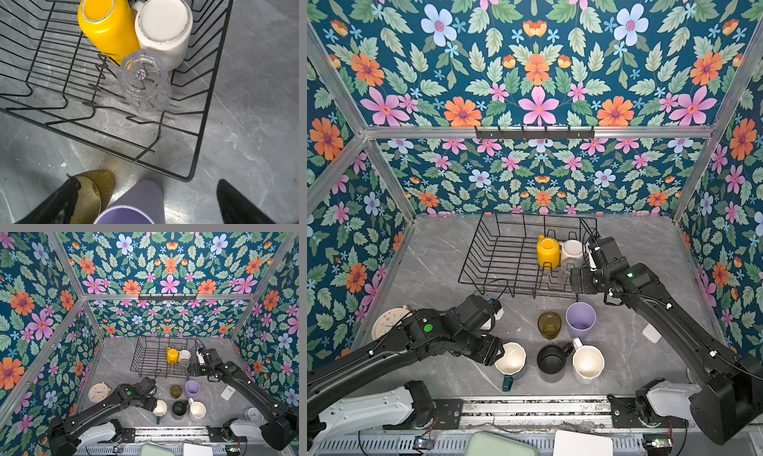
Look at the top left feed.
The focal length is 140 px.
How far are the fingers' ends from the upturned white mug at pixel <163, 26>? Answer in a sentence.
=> I estimate 7.3 inches.
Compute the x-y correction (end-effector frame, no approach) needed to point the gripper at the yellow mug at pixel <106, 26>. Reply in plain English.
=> 2.0 inches to the left and 3.6 inches up to line up with the yellow mug at pixel <106, 26>.
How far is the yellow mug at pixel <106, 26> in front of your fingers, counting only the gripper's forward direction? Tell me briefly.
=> 6.3 inches more.
